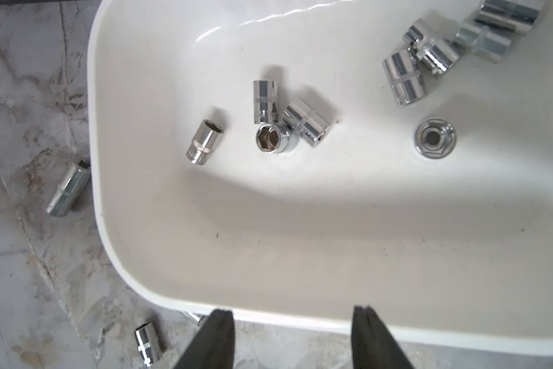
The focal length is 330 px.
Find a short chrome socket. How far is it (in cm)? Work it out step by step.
Pixel: (209, 132)
Edges: (192, 163), (214, 123)
Size in the image = √((214 - 192)² + (163 - 123)²) = 46 px
Physical size ≈ 3.0 cm
Depth = focal length · physical size / size in the image = 330 · 3.0 / 46 = 21.5 cm
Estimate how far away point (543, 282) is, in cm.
13.9
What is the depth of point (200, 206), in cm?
22.0
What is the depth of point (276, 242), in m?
0.20
